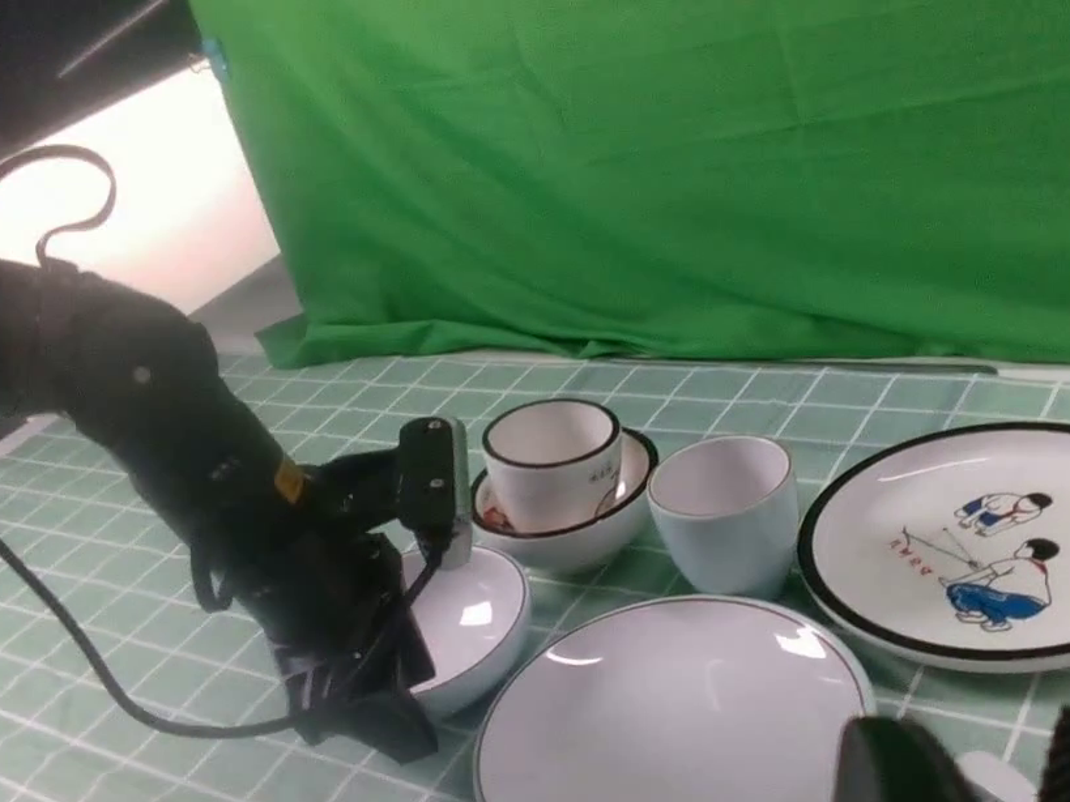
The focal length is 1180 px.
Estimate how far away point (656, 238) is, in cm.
82.9
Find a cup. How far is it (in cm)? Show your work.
Position in the image: (719, 491)
Endpoints: (724, 436), (724, 593)
Size in the image = 593 - 436 = 157 px
Actual size ≈ 8.2 cm
Depth = focal length · actual size / size in the image = 1180 · 8.2 / 157 = 61.6 cm
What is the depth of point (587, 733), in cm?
55.5
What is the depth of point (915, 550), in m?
0.609
